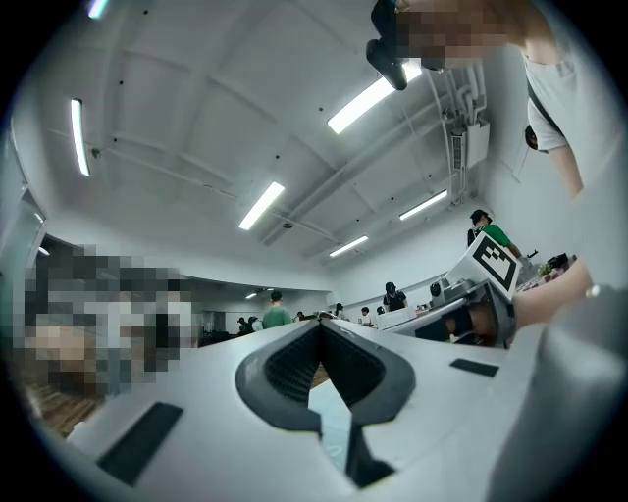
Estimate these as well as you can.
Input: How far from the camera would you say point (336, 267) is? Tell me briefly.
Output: 573 cm from the camera.
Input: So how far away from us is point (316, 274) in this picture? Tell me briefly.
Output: Close to 532 cm.
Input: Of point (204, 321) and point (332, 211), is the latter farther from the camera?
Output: No.
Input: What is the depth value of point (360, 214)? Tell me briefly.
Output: About 387 cm.
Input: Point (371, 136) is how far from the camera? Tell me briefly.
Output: 216 cm from the camera.
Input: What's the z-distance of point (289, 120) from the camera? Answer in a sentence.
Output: I'd say 182 cm.
